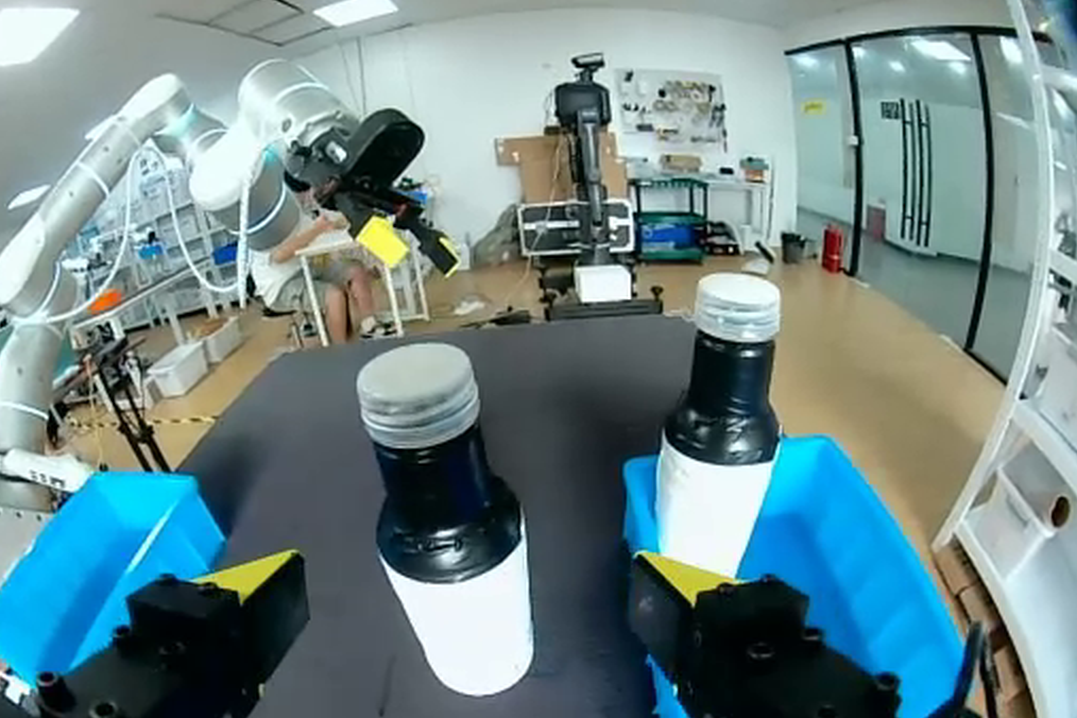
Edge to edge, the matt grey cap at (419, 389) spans 37mm.
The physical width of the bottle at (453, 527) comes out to 58mm.
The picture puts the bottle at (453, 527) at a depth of 158mm.
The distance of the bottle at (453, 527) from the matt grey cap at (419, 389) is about 55mm.
